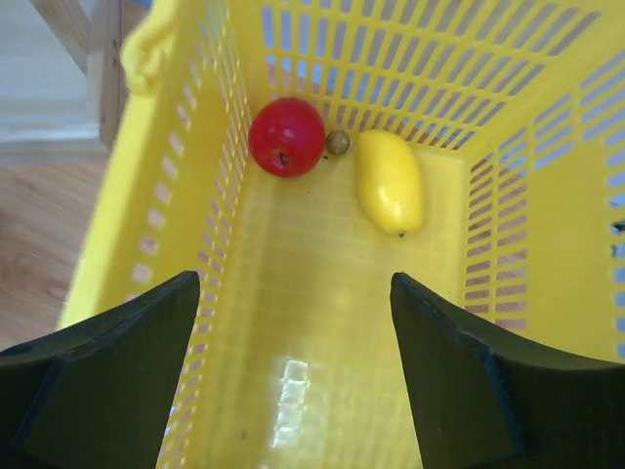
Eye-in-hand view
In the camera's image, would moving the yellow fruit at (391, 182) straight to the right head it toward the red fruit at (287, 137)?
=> no
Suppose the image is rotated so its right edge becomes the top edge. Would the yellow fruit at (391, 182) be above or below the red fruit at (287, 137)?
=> above
